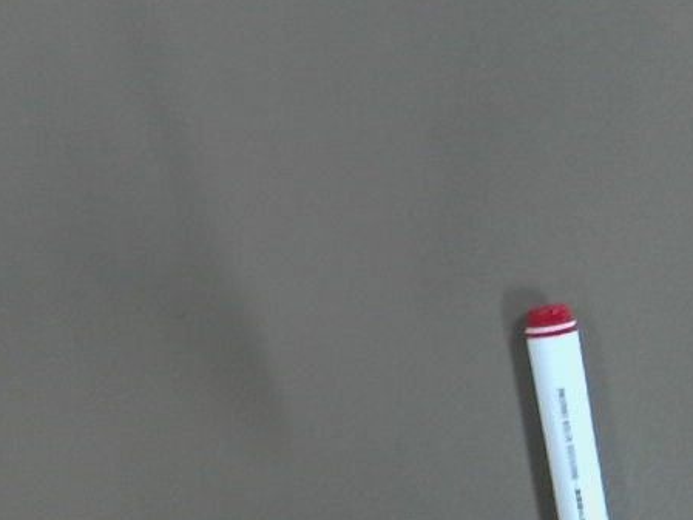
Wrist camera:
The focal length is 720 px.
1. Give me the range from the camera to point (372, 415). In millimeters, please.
234 millimeters
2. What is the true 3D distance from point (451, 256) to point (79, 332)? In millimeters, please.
123 millimeters
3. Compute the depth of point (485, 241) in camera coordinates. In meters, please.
0.240 meters
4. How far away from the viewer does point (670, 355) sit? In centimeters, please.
24.6 centimeters
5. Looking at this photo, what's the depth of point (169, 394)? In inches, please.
9.0 inches
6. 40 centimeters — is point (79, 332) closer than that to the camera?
Yes
